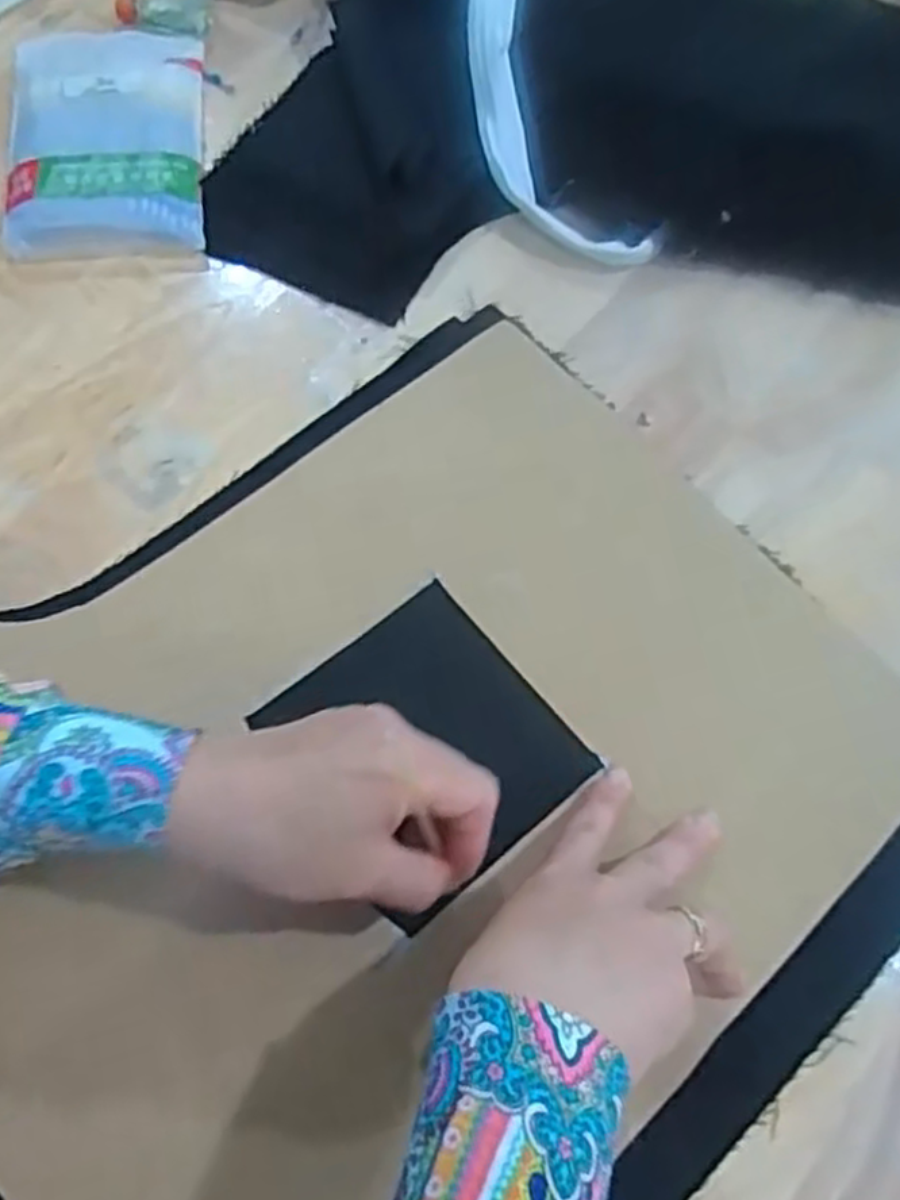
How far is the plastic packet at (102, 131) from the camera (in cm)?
56.5
